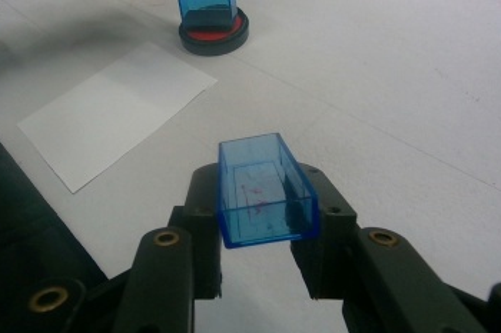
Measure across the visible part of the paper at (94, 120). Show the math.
Physical size: about 14.6 cm
Edge pixels: (44, 160), (176, 58)
Apparent size = sqrt((176 - 44)^2 + (160 - 58)^2) = 167 px
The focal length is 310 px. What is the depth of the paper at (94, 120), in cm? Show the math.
Distance = focal length * physical size / apparent size = 310 * 14.6 / 167 = 27.1 cm
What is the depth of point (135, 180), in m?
0.22
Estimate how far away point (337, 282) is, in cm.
7.8
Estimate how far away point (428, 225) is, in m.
0.18
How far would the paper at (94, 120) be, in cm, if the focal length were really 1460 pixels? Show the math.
Distance = focal length * physical size / apparent size = 1460 * 14.6 / 167 = 127.6 cm
